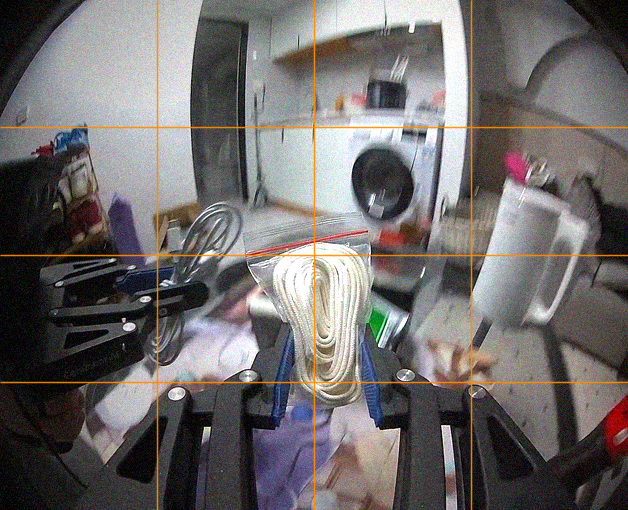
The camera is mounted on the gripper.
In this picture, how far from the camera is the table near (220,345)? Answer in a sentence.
That's 30.1 cm.

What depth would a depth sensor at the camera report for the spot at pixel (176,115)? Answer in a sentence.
It's 103.2 cm away.

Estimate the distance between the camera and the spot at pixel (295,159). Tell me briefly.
194.9 cm, roughly.

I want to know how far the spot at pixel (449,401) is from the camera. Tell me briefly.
Depth: 6.5 cm.

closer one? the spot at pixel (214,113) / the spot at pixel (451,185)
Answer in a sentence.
Pretty sure it's the spot at pixel (451,185).

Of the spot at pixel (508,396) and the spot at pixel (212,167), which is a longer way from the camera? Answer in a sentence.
The spot at pixel (212,167) is farther.

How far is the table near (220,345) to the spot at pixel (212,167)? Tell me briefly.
Around 233.0 cm.

